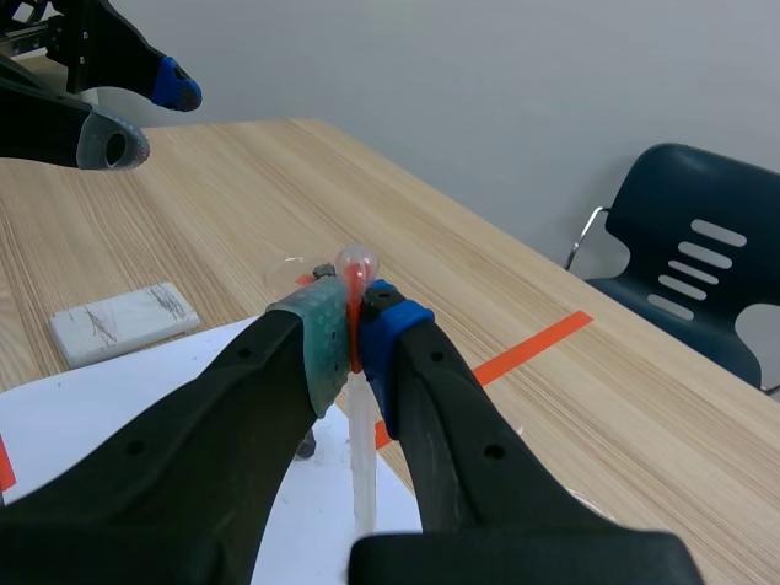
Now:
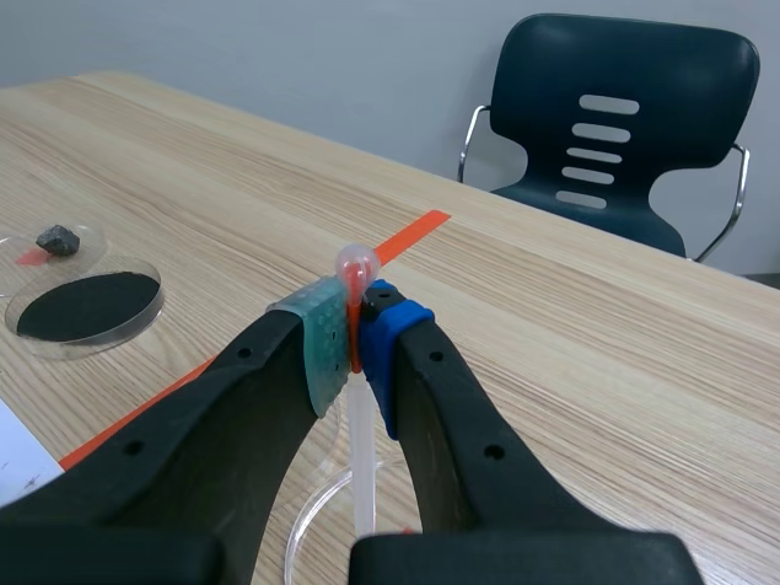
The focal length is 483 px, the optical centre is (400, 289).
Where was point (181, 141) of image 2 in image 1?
[384, 202]
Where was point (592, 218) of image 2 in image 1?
[677, 326]
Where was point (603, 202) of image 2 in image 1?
[691, 314]
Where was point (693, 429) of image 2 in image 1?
[765, 526]
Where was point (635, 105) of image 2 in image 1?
[743, 239]
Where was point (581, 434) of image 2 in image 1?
[685, 506]
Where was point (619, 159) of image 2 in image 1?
[716, 281]
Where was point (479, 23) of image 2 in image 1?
[617, 138]
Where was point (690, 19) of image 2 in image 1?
out of view
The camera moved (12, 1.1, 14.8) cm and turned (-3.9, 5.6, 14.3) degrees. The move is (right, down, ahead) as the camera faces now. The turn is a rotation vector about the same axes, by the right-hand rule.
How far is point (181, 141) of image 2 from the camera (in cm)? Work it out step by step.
Match in image 1: (384, 202)
Lens distortion: small
With the camera's turn undone = (384, 202) rotated by (3.9, -5.6, -14.3) degrees = (311, 180)
Disparity in x = 311 - 181 = 130 px
Pixels from centre = 311 - 400 = -89 px
Depth = (focal length * move right - pixels from centre * move ahead) / disparity = (483 * 12 - (-89) * 14.8) / 130 = (5796 - (-1317.2)) / 130 = 7113.2 / 130 = 54.7 cm
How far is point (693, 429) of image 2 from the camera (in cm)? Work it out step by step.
Match in image 1: (765, 526)
Lens distortion: small
With the camera's turn undone = (765, 526) rotated by (3.9, -5.6, -14.3) degrees = (727, 390)
Disparity in y = 390 - 429 = -39 px
Pixels from centre = 390 - 289 = 101 px
Depth = (focal length * move down - pixels from centre * move ahead) / disparity = (483 * 1.1 - 101 * 14.8) / (-39) = (531.3 - 1494.8) / (-39) = -963.5 / (-39) = 24.7 cm
